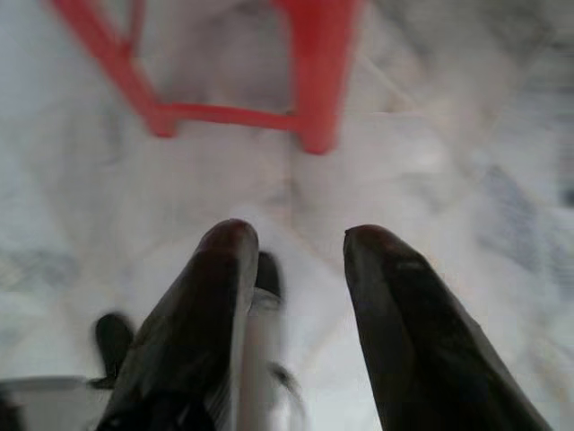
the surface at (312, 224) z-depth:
64.0 centimetres
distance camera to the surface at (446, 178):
64.4 centimetres
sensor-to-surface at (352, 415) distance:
62.0 centimetres
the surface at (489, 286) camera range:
63.5 centimetres
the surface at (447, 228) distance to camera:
63.9 centimetres
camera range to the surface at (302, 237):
63.9 centimetres
